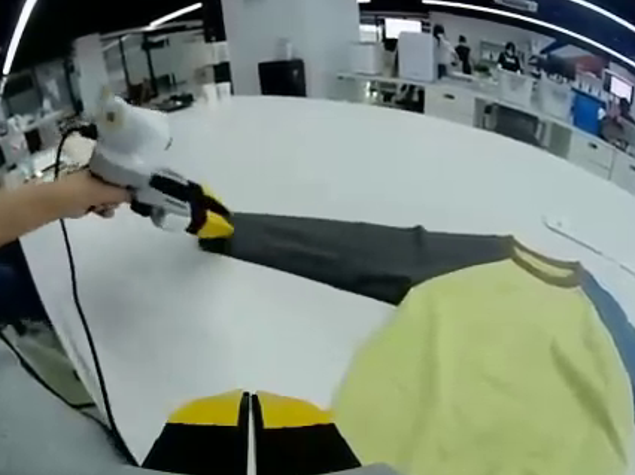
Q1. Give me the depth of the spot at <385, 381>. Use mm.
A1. 226 millimetres

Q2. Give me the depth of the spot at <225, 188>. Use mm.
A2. 515 millimetres

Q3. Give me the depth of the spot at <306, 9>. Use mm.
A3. 2190 millimetres

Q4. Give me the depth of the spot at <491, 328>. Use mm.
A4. 267 millimetres

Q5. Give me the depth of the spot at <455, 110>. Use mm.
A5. 2049 millimetres

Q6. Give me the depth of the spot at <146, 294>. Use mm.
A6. 301 millimetres

